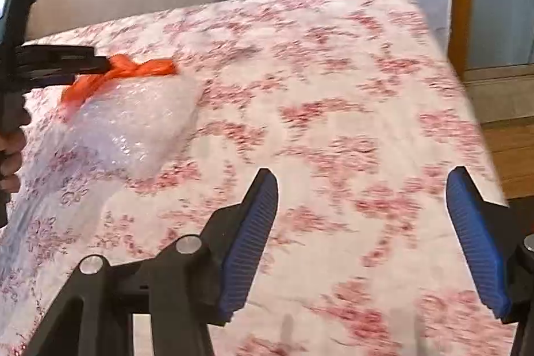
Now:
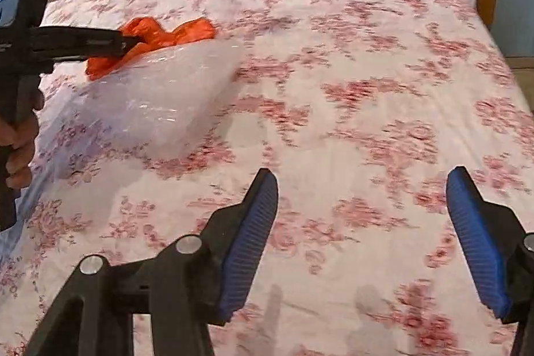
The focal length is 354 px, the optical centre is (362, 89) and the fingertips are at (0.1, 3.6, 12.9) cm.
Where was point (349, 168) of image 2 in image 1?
[297, 181]
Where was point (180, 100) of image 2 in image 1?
[155, 126]
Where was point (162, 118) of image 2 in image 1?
[139, 143]
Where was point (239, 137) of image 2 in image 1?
[205, 157]
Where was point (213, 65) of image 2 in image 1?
[185, 93]
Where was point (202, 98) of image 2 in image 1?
[175, 123]
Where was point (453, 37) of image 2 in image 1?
[405, 54]
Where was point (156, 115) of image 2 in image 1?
[134, 139]
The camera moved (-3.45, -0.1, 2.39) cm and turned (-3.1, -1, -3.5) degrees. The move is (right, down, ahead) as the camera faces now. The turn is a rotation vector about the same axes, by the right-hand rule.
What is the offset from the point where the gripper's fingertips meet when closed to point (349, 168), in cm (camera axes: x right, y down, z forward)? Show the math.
Same point in image 1: (297, 181)
Lens distortion: small
Without the rotation = (297, 181) rotated by (3.1, 1, 3.5) degrees = (299, 157)
Disparity in x = 299 - 349 = -50 px
Pixels from centre = 299 - 362 = -63 px
Depth = (focal length * move right - pixels from centre * move ahead) / disparity = (354 * (-3.45) - (-63) * 2.39) / (-50) = (-1221.3 - (-150.57)) / (-50) = -1070.73 / (-50) = 21.4 cm
Right of the camera = (x - centre x) * depth / focal length = (349 - 362) * 21.4 / 354 = -0.8 cm
Down from the camera = (y - centre y) * depth / focal length = (168 - 89) * 21.4 / 354 = 4.8 cm
Offset = (right, down, depth) - fingertips = (-0.8, 4.8, 21.4) - (0.1, 3.6, 12.9) = (-0.9, 1.2, 8.5) cm
Would closing now pinch that exact spot? no
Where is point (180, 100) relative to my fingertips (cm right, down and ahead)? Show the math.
Same point in image 1: (155, 126)
Lens distortion: too large to triangulate
Depth by eye ≈ 22.9 cm
Right of the camera ≈ -13.0 cm
Down from the camera ≈ 0.8 cm
Offset = (right, down, depth) - fingertips = (-13.0, 0.8, 22.9) - (0.1, 3.6, 12.9) = (-13.1, -2.8, 10.0) cm
Would closing now pinch that exact spot? no
